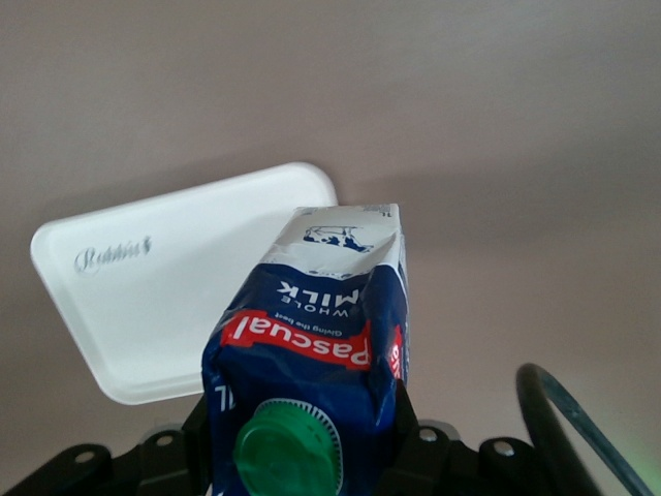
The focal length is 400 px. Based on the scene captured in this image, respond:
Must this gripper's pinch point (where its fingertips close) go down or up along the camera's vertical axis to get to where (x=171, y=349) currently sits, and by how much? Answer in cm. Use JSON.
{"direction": "down", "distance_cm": 4.9}

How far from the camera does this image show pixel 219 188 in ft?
1.218

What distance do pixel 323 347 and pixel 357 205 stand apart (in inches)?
10.22

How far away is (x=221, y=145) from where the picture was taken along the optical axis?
0.363m

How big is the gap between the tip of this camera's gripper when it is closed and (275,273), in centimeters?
5.2

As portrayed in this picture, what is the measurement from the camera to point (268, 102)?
351mm

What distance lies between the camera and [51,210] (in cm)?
38.7

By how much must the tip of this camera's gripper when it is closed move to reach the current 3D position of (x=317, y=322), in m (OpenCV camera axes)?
(0.005, -0.033, -0.020)

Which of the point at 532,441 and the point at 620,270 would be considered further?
the point at 620,270

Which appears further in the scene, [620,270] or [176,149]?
[620,270]

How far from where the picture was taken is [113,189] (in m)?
0.378

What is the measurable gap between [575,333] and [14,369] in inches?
24.48

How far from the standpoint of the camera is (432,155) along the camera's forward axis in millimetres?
362

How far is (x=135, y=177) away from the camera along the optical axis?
0.374m

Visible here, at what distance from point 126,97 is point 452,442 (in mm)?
374

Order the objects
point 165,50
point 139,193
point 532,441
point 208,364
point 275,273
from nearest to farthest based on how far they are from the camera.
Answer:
point 532,441 < point 208,364 < point 275,273 < point 165,50 < point 139,193

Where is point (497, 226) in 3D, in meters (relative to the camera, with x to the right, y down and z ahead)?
(0.158, -0.022, 0.383)

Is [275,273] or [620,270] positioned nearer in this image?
[275,273]

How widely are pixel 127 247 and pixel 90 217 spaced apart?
4.4cm

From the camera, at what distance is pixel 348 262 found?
18.4cm

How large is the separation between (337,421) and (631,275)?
40.8cm

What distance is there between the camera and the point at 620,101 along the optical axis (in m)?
0.342

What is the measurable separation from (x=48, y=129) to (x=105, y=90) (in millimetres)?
69

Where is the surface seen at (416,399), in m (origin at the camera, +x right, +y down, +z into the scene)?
(0.096, 0.171, 0.456)

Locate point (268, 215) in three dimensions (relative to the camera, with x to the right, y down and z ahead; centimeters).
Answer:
(-6.1, -3.2, 37.7)

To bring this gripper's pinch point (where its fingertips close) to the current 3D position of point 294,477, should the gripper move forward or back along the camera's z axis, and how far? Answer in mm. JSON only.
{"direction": "back", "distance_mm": 49}

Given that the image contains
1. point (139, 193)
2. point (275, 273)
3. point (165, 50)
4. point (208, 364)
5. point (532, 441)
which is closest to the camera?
point (532, 441)
